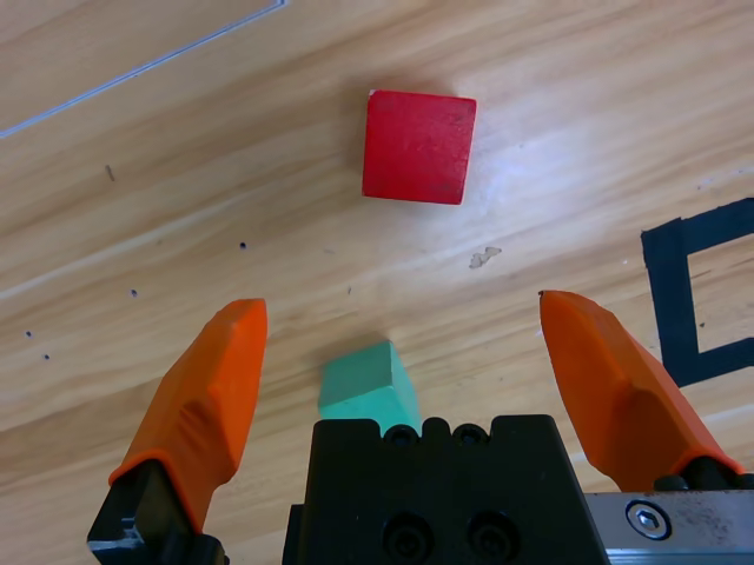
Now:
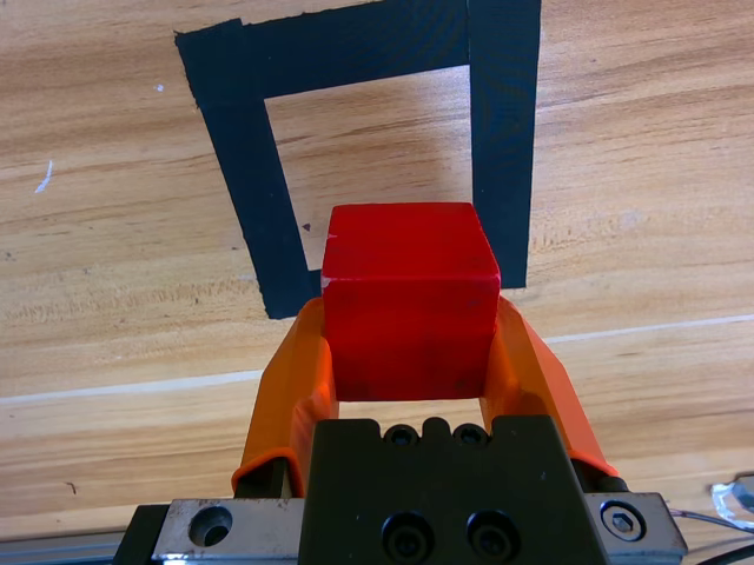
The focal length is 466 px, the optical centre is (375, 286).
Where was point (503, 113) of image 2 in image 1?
out of view
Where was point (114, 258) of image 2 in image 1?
hidden
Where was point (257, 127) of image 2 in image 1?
[680, 272]
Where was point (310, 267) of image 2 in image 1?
[700, 351]
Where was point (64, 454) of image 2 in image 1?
hidden
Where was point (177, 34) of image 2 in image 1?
[642, 232]
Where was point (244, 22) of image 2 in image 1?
[682, 218]
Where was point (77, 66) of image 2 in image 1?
[580, 260]
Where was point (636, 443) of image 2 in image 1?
out of view
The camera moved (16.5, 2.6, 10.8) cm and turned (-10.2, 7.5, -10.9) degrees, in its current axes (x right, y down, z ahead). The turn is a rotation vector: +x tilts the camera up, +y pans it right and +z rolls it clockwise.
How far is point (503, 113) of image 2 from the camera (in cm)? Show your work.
Match in image 1: out of view, so can't triangulate
Depth by eye ~ 14.3 cm
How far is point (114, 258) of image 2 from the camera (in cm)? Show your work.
Match in image 1: hidden, so can't triangulate
Depth by eye ~ 17.1 cm
